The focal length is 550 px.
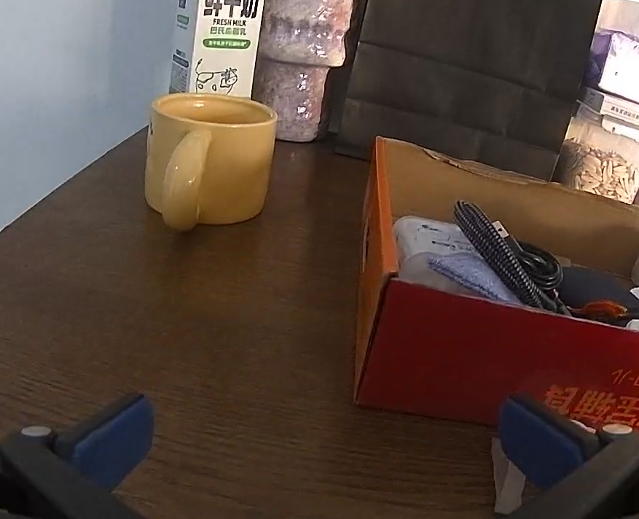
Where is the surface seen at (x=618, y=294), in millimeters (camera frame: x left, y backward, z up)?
(-213, -346, -24)

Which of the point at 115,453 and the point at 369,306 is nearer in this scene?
the point at 115,453

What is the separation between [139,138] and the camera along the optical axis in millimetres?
533

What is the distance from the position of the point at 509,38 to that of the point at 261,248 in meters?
0.38

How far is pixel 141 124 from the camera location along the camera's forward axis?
73.2 cm

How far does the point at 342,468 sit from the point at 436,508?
0.141 ft

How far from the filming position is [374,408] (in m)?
0.25

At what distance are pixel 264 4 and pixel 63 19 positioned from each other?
346 millimetres

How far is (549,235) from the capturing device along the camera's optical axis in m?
0.44

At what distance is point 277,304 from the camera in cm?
31.7

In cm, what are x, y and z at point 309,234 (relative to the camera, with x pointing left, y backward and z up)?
(0.8, -41.0, 1.9)

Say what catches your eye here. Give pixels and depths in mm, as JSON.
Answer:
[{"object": "yellow mug", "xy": [209, 160], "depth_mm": 359}, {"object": "black paper bag", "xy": [477, 18], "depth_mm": 531}, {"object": "milk carton", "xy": [222, 11], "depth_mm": 494}]

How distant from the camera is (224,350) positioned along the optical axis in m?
0.27

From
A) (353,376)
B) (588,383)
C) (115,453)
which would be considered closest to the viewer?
(115,453)

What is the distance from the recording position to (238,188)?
385 millimetres

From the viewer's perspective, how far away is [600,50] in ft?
1.67

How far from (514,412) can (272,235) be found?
11.31 inches

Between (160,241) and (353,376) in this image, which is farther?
(160,241)
